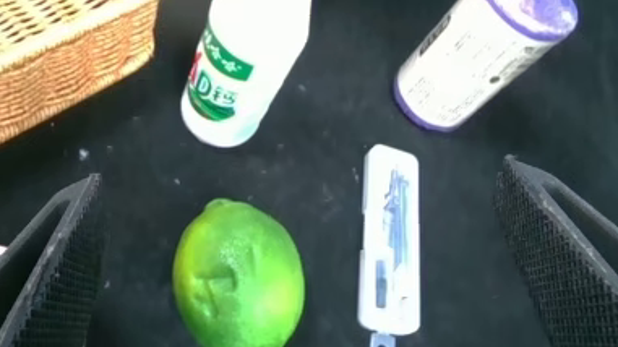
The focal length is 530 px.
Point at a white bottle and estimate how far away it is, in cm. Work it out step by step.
Pixel: (257, 31)
Opposite edges: (209, 16), (302, 45)
Size in pixels = √((302 - 209)² + (45 - 16)²) = 97 px
True size ≈ 4.8 cm
Depth = focal length × true size / size in pixels = 530 × 4.8 / 97 = 26.2 cm
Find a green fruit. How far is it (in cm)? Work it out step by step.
Pixel: (239, 279)
Opposite edges: (184, 233), (292, 333)
Size in pixels = √((292 - 184)² + (333 - 233)²) = 147 px
True size ≈ 7.2 cm
Depth = focal length × true size / size in pixels = 530 × 7.2 / 147 = 26.0 cm
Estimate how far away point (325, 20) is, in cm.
41.2
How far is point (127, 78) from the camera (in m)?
0.335
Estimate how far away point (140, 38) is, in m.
0.319
